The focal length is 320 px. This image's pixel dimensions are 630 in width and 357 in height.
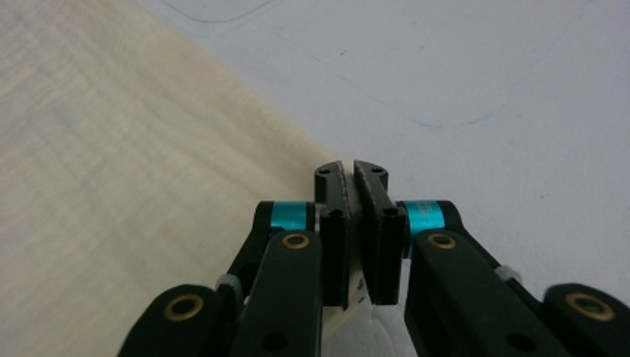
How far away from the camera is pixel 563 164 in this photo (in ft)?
0.427

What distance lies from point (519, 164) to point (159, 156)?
14.8 centimetres

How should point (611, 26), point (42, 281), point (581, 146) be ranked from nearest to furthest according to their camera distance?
point (42, 281) → point (581, 146) → point (611, 26)

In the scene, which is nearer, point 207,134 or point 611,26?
point 207,134

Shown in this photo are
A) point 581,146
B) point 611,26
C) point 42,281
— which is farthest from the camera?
point 611,26

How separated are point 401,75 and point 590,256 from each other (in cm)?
10.4

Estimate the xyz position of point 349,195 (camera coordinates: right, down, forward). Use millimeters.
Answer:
(10, 5, 96)

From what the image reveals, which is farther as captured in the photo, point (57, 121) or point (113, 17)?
point (113, 17)

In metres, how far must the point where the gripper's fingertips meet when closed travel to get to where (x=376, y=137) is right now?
0.039

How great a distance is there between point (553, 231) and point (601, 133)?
0.183 feet

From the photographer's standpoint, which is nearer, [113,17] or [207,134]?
[207,134]

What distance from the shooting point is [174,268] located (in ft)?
0.372

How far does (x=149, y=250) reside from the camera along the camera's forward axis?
0.117 metres

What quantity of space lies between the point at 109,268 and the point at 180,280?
0.027 m

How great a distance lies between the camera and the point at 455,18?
6.84 inches

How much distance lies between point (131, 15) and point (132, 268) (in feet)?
0.466

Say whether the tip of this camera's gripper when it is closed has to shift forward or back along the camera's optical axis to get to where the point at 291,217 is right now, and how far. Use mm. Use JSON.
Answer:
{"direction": "back", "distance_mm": 31}

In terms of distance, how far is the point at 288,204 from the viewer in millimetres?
84

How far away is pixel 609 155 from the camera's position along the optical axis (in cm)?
13.2

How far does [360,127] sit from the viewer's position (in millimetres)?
141

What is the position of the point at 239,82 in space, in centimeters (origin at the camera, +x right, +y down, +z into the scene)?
(-3.5, -4.5, 15.3)

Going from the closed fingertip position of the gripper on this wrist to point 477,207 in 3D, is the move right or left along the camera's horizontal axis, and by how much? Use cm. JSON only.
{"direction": "right", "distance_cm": 5.3}

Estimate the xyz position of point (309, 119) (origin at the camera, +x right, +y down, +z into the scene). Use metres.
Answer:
(-0.002, -0.026, 0.143)

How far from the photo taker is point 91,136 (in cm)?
14.2

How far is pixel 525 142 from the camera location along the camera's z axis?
136mm

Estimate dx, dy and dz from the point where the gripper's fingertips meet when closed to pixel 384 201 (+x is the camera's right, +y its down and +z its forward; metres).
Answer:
(0.008, -0.001, -0.033)

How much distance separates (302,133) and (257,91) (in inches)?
1.47
